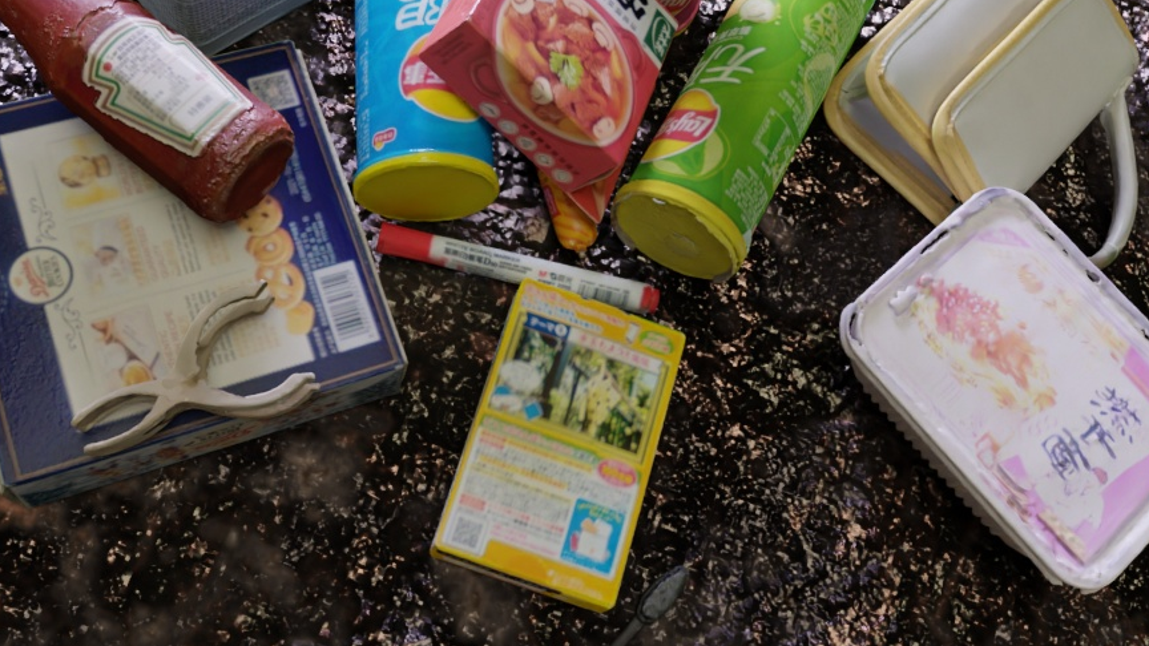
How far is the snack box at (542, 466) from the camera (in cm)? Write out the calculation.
Edges: (612, 307), (521, 584)
Real size ≈ 13.9 cm
Size in the image = √((612 − 521)² + (584 − 307)²) = 292 px
Focal length ≈ 1220 px
Distance = focal length × real size ÷ size in the image = 1220 × 13.9 ÷ 292 = 58.1 cm
